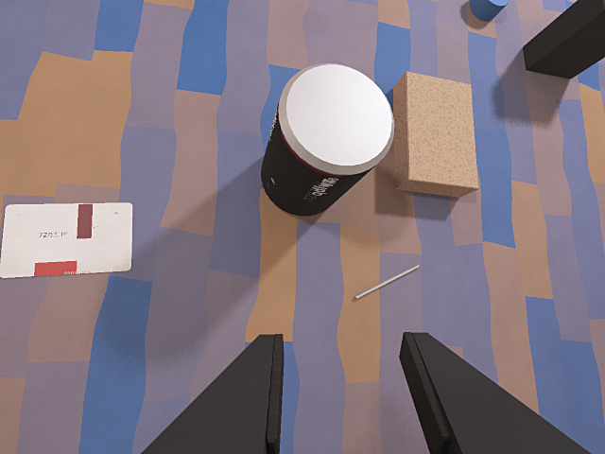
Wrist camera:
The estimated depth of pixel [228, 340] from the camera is 26.3 centimeters.
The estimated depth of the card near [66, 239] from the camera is 25.2 centimeters.
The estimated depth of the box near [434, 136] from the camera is 31.4 centimeters.
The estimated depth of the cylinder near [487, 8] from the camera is 38.4 centimeters.
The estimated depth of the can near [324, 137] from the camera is 19.5 centimeters.
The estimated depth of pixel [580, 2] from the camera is 33.6 centimeters.
